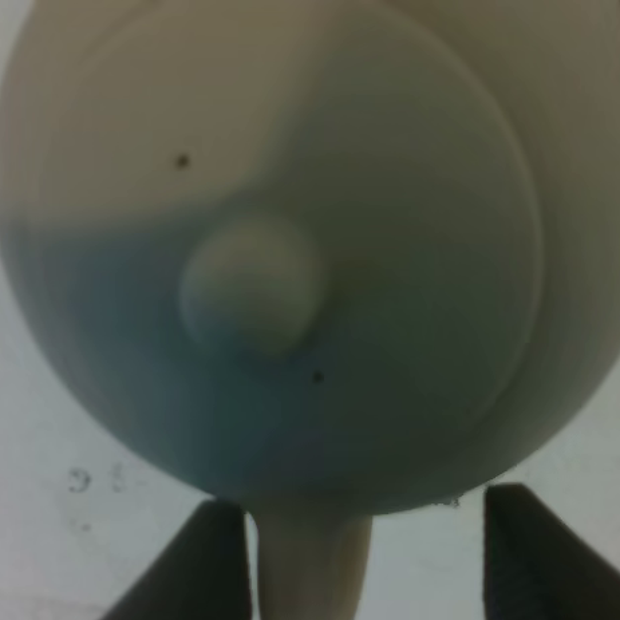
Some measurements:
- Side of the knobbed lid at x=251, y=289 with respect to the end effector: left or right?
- Left, as far as I can tell.
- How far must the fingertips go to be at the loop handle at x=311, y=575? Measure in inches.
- Looks like 0.5 in.
